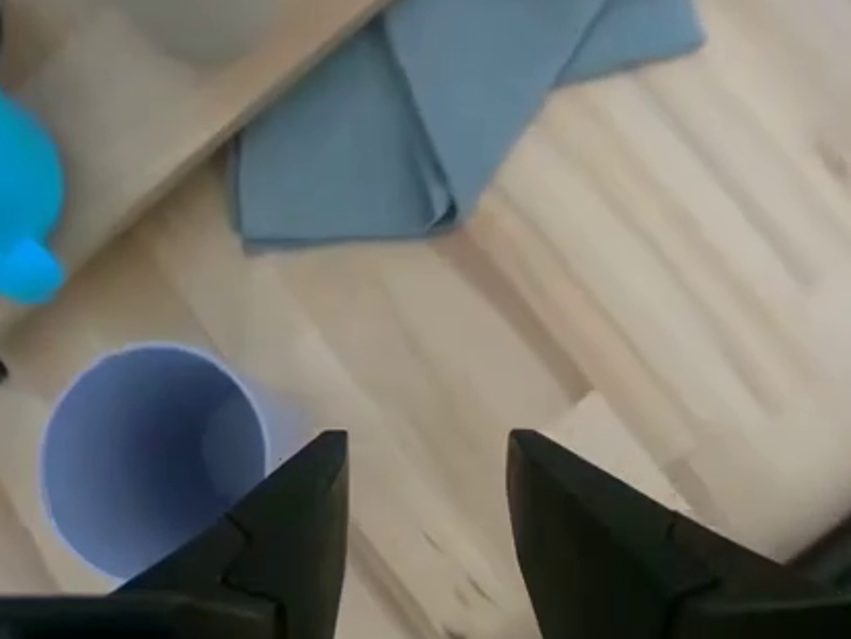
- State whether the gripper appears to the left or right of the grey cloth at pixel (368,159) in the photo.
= right
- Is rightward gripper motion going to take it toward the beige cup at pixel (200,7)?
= No
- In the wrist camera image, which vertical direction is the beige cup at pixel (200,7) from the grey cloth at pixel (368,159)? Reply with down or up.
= up
